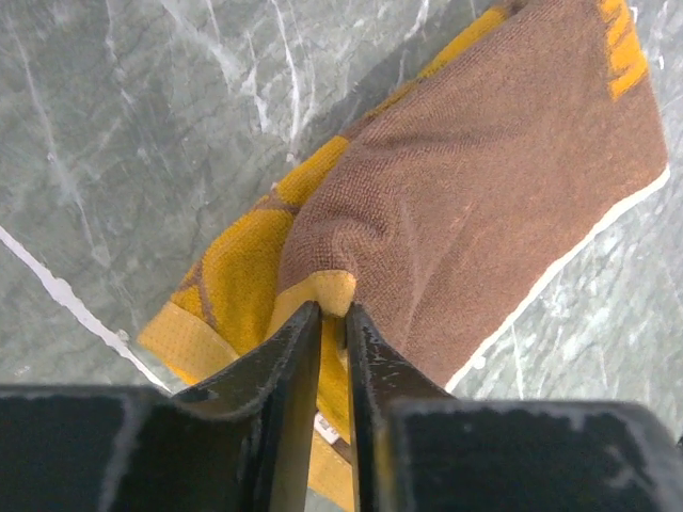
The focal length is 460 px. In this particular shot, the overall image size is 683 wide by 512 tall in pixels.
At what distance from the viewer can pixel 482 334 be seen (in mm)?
220

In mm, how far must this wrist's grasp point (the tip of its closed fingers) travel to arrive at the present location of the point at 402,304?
33

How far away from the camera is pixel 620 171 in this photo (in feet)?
0.777

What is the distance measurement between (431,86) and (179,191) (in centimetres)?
10.4

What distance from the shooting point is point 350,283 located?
0.149 m

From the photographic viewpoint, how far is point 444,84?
0.183 m

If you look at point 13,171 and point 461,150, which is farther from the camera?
point 461,150

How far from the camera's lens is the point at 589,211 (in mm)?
237

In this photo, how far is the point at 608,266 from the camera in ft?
0.951

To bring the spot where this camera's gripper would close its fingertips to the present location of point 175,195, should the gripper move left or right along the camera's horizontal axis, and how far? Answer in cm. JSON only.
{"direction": "left", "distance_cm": 5.6}

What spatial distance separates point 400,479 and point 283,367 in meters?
0.062

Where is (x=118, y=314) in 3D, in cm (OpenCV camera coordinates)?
(-7.7, 2.0, 16.0)

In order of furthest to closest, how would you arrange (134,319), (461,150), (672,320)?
1. (672,320)
2. (461,150)
3. (134,319)

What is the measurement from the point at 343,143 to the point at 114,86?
0.267 ft

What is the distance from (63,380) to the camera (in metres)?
0.155

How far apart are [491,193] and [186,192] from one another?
129mm

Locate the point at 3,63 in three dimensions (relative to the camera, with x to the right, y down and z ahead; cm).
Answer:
(-9.9, -5.7, 13.6)

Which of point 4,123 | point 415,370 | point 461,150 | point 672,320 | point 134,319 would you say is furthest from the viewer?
point 672,320

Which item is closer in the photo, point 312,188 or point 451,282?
point 312,188

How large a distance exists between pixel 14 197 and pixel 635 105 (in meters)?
0.273

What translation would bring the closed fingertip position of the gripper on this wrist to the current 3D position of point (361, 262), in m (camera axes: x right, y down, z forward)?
(0.009, -0.016, 0.007)

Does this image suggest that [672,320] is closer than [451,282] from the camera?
No

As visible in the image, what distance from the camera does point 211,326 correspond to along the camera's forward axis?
16.8 centimetres

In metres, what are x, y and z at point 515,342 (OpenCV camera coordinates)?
(0.099, 0.049, 0.258)

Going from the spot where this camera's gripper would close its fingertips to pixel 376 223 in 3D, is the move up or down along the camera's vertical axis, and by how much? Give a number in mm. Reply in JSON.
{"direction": "up", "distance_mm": 30}

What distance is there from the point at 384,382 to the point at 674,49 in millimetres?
336

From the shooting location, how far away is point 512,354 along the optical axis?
10.17 inches
